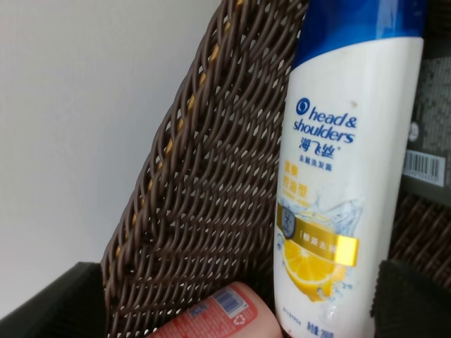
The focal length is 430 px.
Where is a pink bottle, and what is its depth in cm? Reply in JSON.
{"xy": [226, 313], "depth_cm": 22.9}
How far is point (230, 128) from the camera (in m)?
0.20
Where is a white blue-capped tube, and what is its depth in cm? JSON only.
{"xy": [337, 183], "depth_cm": 18.1}
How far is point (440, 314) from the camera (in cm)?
8.4
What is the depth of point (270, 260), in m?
0.26
